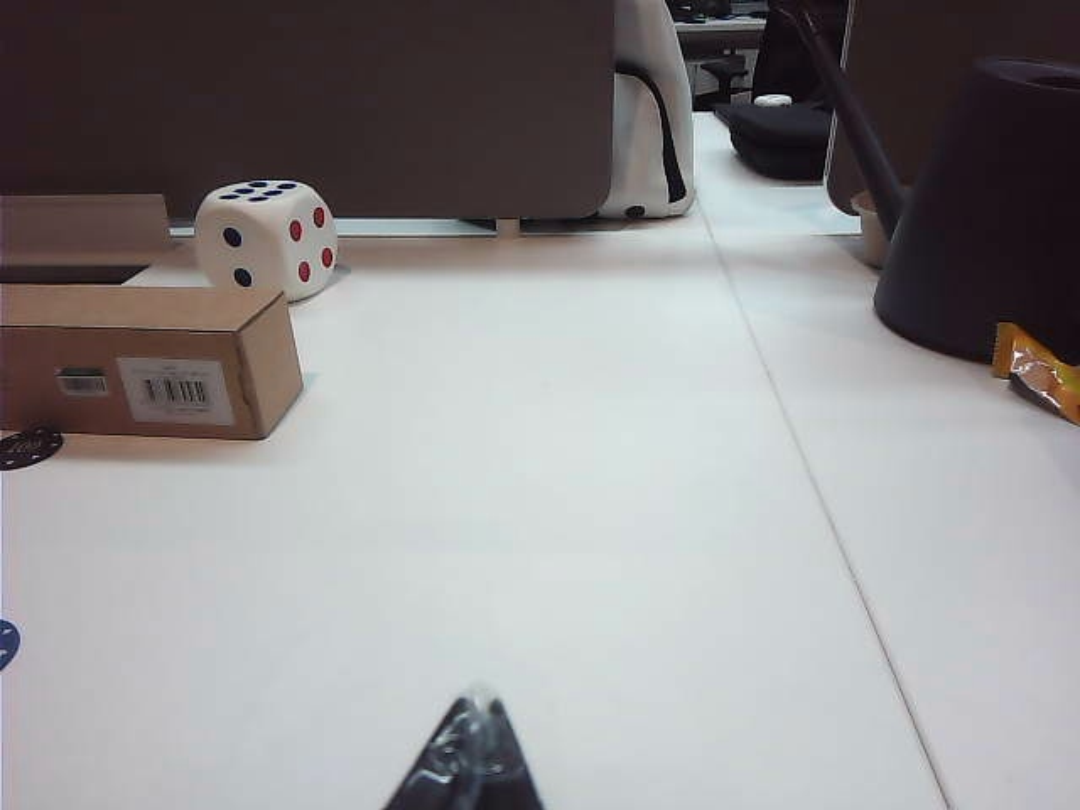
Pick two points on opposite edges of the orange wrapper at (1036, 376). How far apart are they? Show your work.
Physical span ≈ 2.9 cm
Edges: (1023, 397), (1052, 355)
Span in the image = √((1052 - 1023)² + (397 - 355)²) = 51 px
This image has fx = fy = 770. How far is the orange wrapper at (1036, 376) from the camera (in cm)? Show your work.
Depth = focal length × physical span / span in the image = 770 × 2.9 / 51 = 43.8 cm
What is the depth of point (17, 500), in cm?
39.1
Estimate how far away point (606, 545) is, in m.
0.351
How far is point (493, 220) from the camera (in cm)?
76.6
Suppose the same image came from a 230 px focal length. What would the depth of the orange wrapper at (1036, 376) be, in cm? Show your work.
Depth = focal length × physical span / span in the image = 230 × 2.9 / 51 = 13.1 cm
